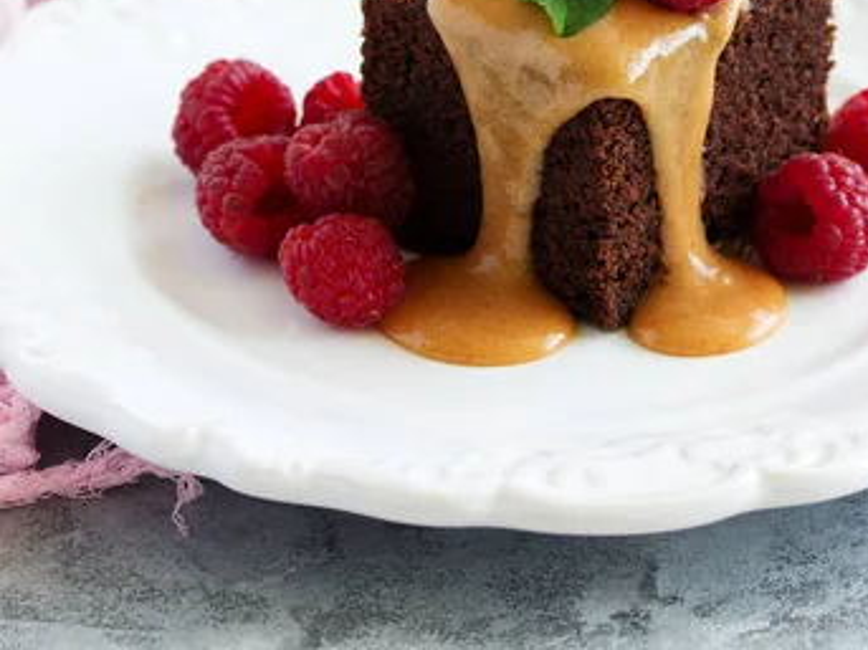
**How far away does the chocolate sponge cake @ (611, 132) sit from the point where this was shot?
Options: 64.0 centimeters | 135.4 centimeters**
64.0 centimeters

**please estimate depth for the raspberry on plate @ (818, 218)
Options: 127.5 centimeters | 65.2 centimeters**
65.2 centimeters

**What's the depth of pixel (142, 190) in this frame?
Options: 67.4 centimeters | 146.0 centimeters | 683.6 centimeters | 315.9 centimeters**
67.4 centimeters

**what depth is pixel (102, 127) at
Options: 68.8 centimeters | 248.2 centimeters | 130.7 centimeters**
68.8 centimeters

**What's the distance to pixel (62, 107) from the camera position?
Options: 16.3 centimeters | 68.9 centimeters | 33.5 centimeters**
68.9 centimeters

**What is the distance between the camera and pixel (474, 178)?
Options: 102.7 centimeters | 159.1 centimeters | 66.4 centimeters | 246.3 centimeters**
66.4 centimeters

